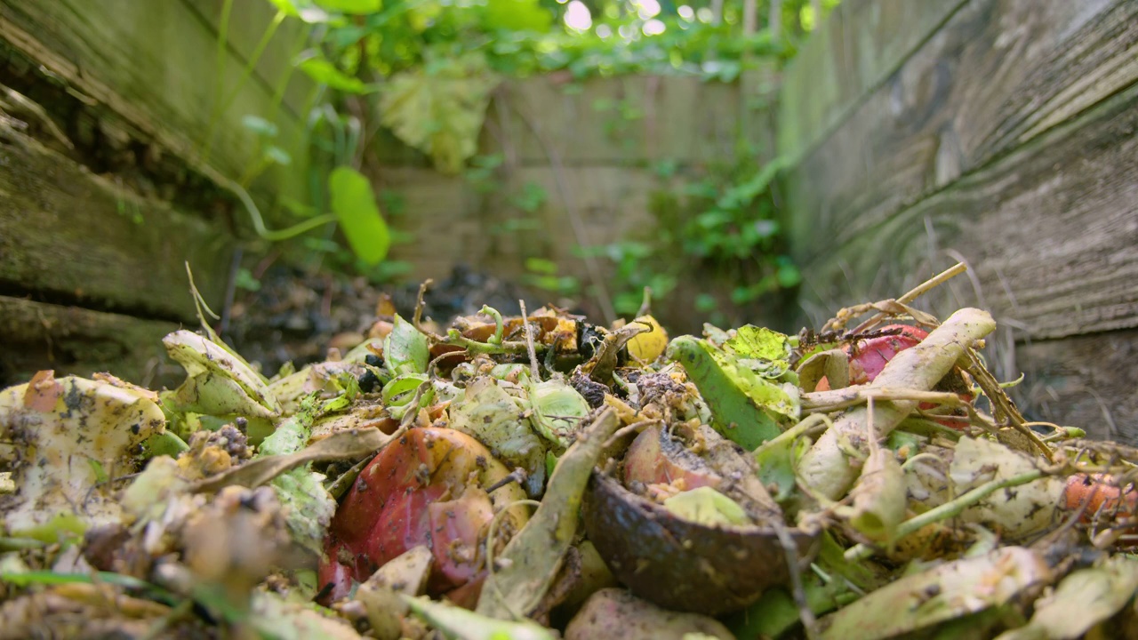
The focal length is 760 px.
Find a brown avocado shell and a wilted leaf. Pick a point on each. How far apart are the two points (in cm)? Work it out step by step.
Brown avocado shell: at (684, 551), depth: about 30.7 cm
Wilted leaf: at (545, 530), depth: about 33.3 cm
Offset in the image plane: about 5.7 cm
Depth offset = 33.3 - 30.7 = 2.6 cm
Straight-line distance = sqrt(offset in the image plane^2 + depth offset^2) = sqrt(5.7^2 + 2.6^2) = 6.3 cm
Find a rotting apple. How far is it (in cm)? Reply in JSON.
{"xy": [423, 514], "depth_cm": 34.7}
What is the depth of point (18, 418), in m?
0.34
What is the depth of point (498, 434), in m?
0.37
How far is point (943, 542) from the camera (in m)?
0.33
